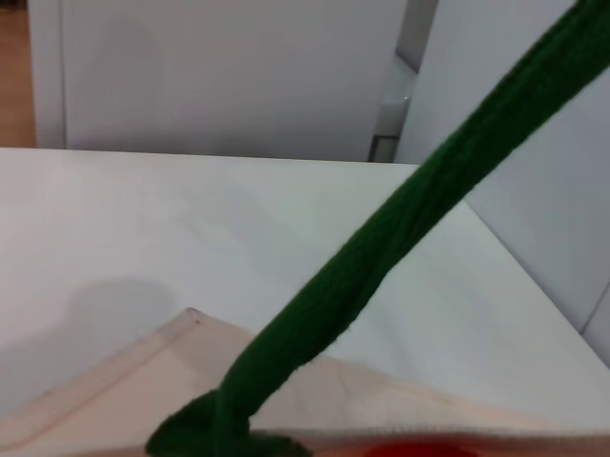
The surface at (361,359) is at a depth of 40.0 cm.
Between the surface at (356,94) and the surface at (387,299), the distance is 33.5 cm.
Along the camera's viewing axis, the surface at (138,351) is 37.5 cm out.
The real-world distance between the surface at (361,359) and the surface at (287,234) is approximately 15.6 cm.
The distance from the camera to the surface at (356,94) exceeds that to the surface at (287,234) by 19.3 cm.
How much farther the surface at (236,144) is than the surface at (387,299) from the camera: 24.1 cm.
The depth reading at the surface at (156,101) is 64.6 cm.
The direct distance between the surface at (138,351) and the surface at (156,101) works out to 35.6 cm.
